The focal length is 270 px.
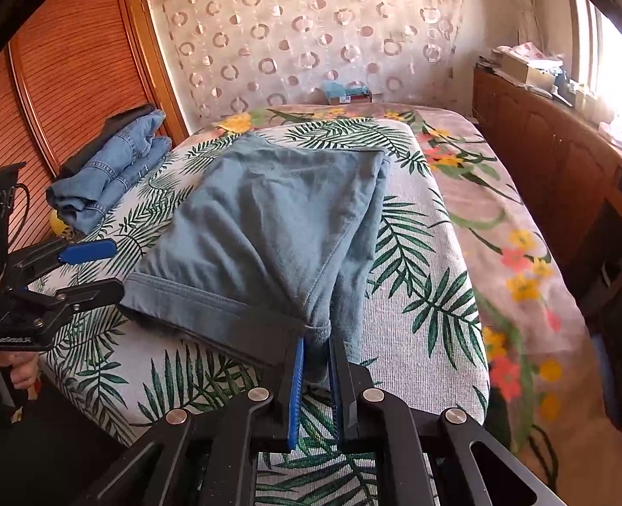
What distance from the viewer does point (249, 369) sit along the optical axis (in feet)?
0.502

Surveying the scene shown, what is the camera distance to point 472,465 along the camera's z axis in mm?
42

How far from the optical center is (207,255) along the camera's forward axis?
0.196m

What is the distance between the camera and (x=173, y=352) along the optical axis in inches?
6.60

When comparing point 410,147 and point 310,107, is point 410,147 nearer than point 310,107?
Yes

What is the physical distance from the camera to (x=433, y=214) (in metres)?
0.223

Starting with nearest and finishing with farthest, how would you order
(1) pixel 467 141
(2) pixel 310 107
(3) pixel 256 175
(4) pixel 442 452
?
(4) pixel 442 452 < (3) pixel 256 175 < (1) pixel 467 141 < (2) pixel 310 107

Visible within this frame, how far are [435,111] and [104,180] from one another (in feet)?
4.704

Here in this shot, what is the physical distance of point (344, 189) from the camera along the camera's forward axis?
25.5 centimetres

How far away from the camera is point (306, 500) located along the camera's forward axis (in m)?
0.098

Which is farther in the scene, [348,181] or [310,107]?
[310,107]

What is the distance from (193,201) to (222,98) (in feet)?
7.131

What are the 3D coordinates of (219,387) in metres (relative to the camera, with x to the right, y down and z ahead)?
(-0.058, 0.083, 0.146)

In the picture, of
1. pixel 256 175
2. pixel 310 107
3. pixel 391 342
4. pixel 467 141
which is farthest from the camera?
pixel 310 107

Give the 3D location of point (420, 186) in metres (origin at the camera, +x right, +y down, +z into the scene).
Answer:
(0.112, -0.070, 0.255)

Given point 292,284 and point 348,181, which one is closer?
point 292,284

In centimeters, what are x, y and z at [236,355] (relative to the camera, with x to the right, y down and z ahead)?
(-4.8, 6.4, 15.6)

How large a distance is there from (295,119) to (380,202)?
3.940 ft

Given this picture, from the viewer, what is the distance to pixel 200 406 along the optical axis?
5.42 inches

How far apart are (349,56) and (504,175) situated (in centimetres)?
152.4

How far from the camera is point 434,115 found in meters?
1.106

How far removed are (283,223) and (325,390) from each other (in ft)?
0.423

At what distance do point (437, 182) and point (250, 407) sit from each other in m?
0.789
